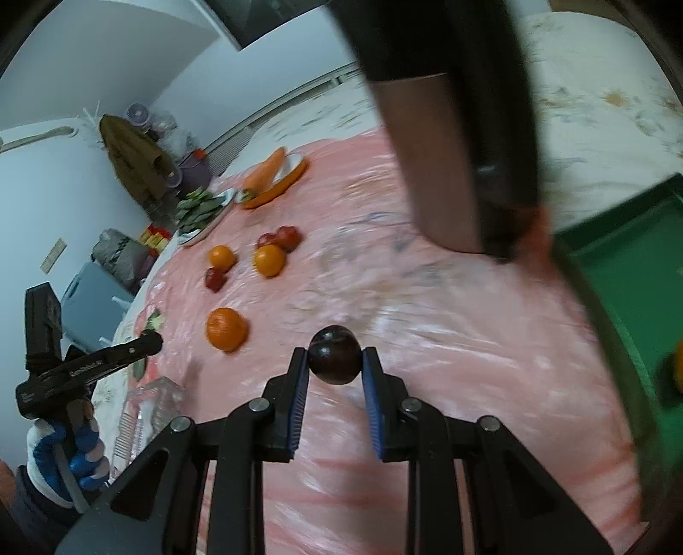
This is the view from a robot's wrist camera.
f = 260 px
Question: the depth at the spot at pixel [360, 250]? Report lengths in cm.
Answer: 25.8

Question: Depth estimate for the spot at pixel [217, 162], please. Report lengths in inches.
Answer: 80.2

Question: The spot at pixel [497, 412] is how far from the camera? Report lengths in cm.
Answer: 11.2

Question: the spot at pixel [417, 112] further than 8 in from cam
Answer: no

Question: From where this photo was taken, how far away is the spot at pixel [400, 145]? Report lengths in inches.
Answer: 7.3

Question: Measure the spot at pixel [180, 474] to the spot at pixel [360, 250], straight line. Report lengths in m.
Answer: 0.238

